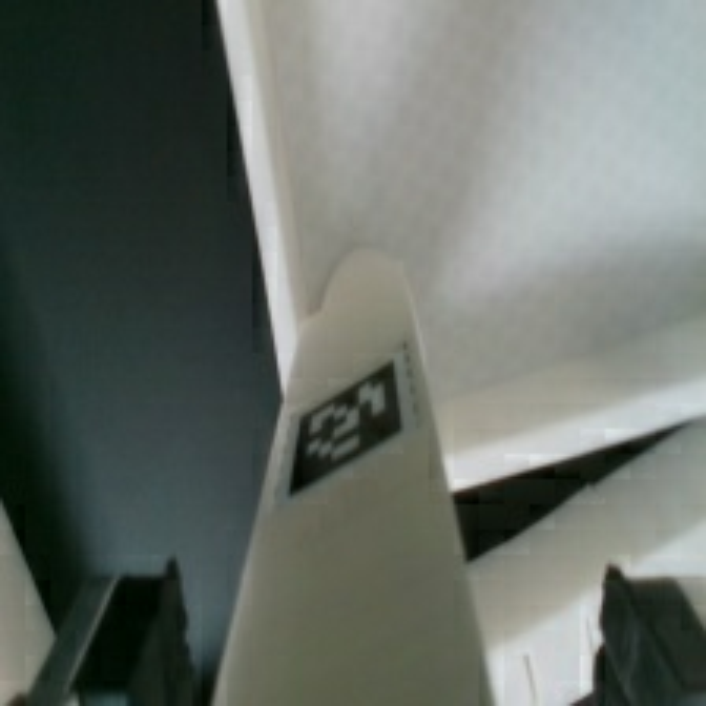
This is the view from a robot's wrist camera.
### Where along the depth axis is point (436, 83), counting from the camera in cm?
~15.7 centimeters

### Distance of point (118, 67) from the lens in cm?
~15.9 centimeters

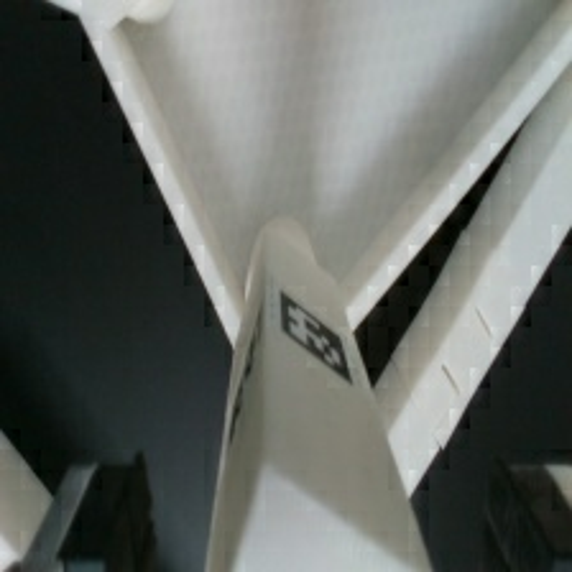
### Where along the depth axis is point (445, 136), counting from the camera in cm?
~19.2 centimeters

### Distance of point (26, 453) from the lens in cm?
~20.6 centimeters

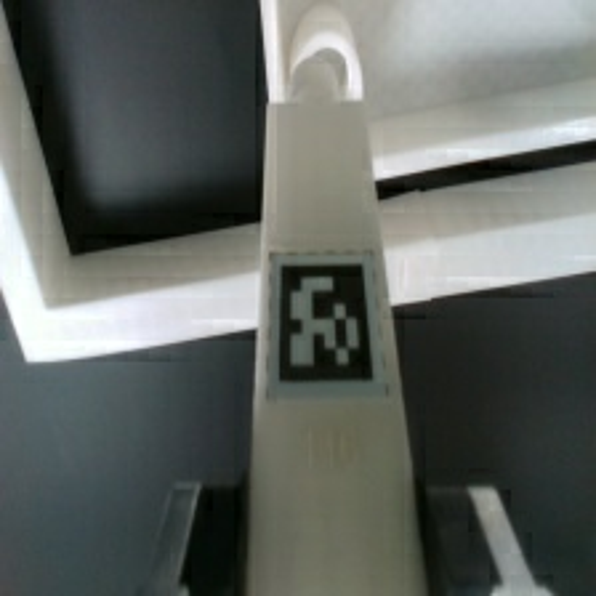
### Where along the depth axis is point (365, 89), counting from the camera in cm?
~21.2 centimeters

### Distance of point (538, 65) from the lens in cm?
~21.0 centimeters

